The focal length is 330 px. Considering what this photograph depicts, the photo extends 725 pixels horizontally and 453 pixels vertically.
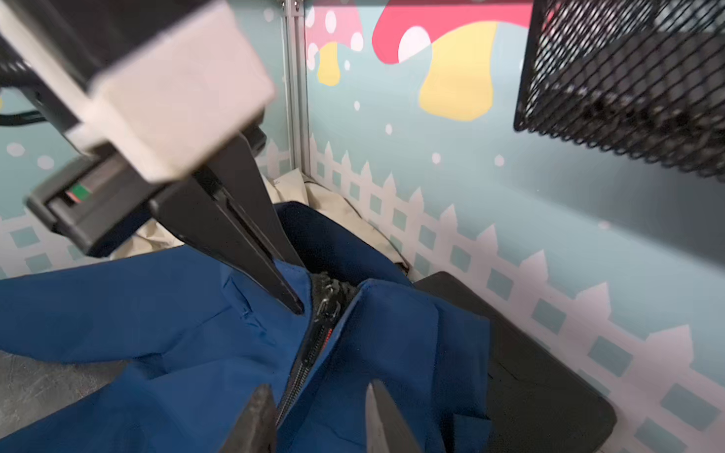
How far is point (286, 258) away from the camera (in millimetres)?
148

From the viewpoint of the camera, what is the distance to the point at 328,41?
578 millimetres

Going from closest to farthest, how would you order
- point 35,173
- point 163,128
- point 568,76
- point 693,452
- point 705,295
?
point 163,128
point 568,76
point 705,295
point 693,452
point 35,173

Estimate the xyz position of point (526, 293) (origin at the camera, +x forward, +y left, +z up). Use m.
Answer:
(0.424, -0.191, -0.074)

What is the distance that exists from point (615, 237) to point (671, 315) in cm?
7.2

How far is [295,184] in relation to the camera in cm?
65.3

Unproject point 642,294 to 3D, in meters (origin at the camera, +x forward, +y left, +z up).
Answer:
(0.336, -0.251, -0.057)

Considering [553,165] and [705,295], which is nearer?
[705,295]

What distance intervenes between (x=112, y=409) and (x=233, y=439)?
39.3 cm

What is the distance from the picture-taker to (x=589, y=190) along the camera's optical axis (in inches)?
13.59

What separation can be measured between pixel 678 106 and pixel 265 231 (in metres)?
0.173

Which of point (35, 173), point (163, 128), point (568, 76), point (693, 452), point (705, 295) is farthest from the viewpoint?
point (35, 173)

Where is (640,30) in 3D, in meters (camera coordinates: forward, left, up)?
(0.146, -0.110, 0.074)

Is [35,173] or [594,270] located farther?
[35,173]

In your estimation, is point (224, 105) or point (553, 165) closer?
point (224, 105)

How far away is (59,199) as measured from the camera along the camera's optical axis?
104 millimetres

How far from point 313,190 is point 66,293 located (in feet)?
1.418

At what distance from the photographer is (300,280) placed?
0.144 metres

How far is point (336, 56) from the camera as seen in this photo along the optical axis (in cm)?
57.3

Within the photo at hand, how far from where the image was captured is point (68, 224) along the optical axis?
0.104 m

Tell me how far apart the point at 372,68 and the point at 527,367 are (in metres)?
0.426

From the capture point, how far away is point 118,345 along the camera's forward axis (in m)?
0.357

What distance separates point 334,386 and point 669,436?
373 millimetres
